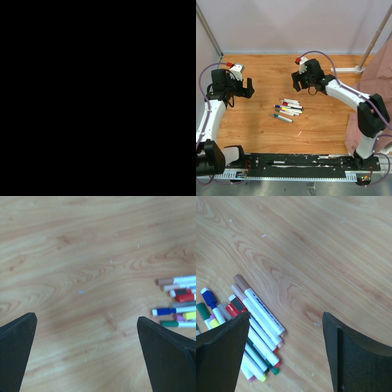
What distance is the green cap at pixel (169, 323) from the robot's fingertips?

About 23.3 centimetres from the green cap at pixel (169, 323).

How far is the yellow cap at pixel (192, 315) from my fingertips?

Around 25.4 centimetres, I'd say.

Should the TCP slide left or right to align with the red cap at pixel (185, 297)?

Right, I think.

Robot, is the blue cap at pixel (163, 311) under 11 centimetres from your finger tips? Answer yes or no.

no

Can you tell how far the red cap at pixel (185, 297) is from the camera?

Maybe 32.4 centimetres.

